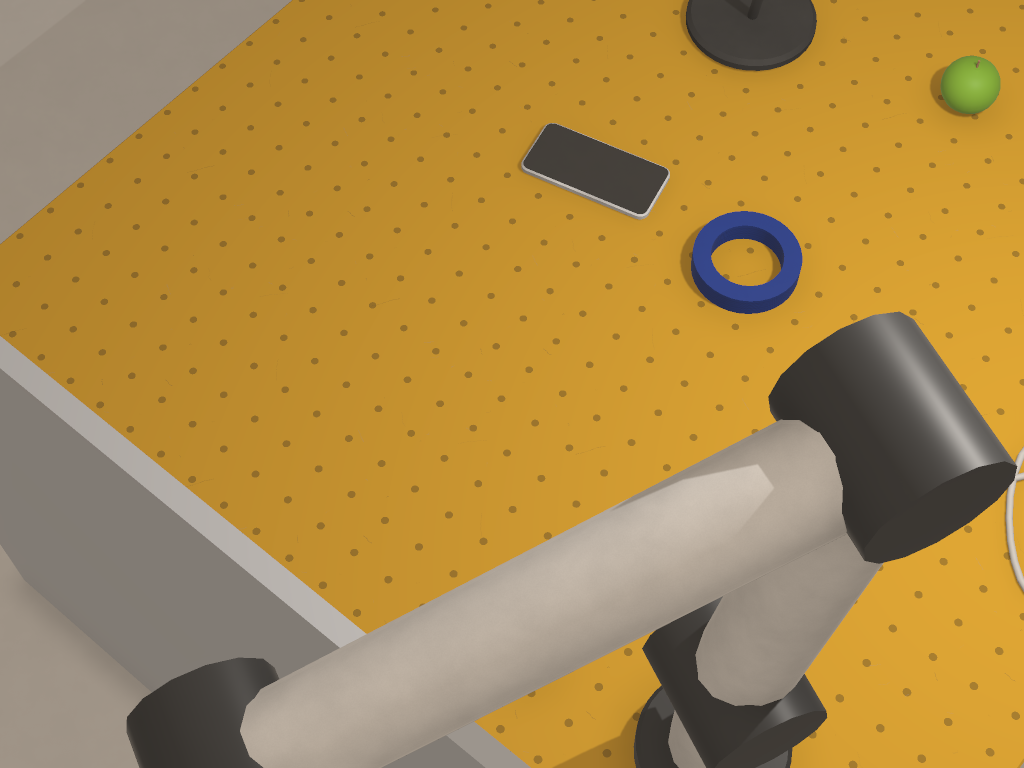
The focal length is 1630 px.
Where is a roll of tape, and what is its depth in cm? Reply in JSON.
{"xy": [735, 292], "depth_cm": 166.5}
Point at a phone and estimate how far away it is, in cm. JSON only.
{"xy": [596, 170], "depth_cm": 176.4}
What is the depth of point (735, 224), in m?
1.708
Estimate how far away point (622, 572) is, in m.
0.976
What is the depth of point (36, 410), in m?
1.303
